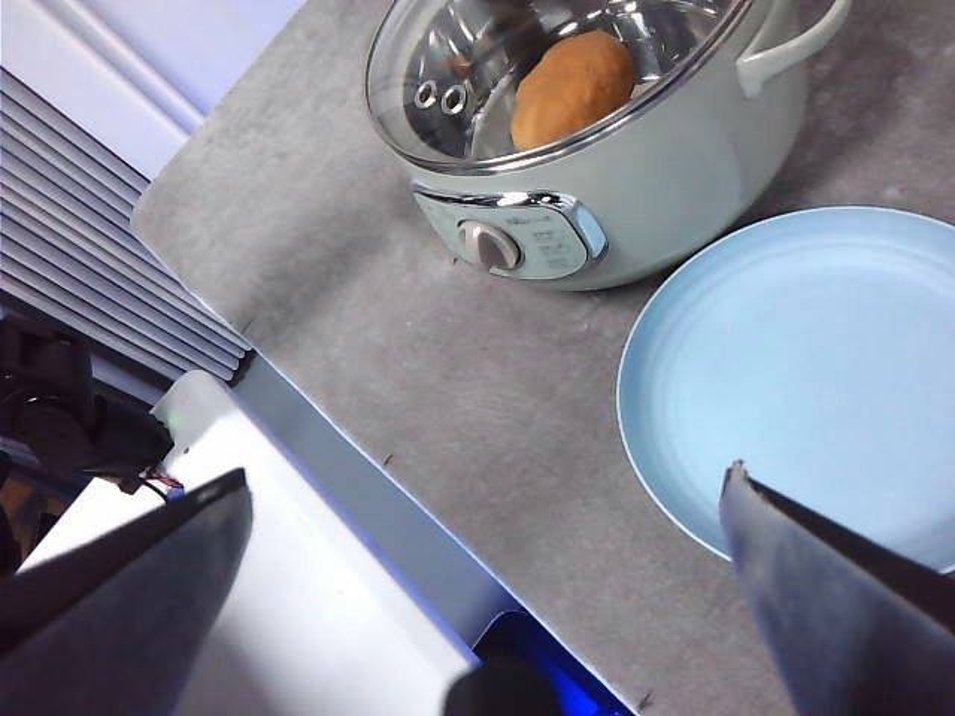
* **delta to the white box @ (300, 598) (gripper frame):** left: 12 centimetres, down: 23 centimetres and forward: 23 centimetres
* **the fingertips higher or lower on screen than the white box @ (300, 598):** higher
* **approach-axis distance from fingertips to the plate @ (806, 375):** 21 centimetres
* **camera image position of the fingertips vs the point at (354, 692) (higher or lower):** higher
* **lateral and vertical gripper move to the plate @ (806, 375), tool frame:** right: 17 centimetres and down: 6 centimetres
